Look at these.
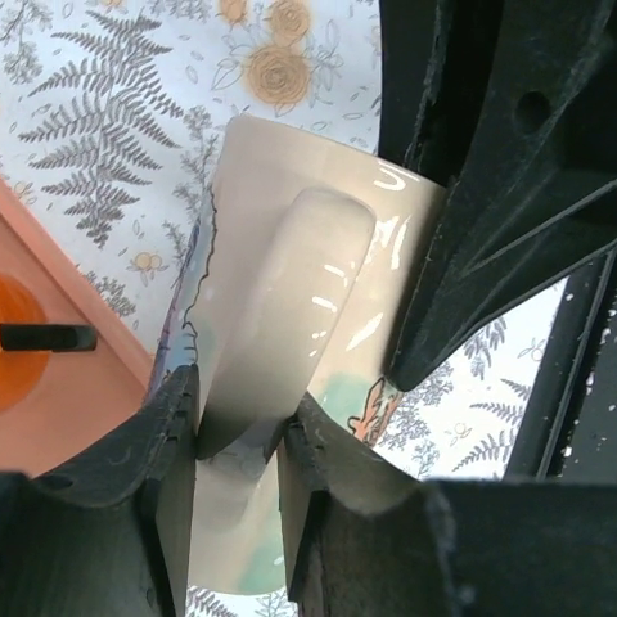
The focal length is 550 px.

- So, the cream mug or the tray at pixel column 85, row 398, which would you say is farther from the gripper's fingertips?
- the tray
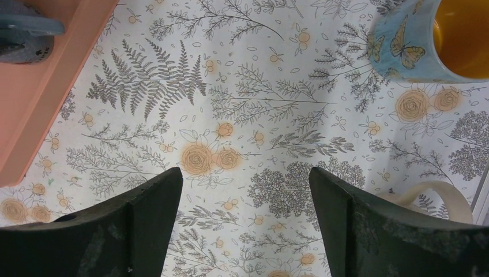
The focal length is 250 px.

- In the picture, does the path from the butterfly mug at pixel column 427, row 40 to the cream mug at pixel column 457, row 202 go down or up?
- down
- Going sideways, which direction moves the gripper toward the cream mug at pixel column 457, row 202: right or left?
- right
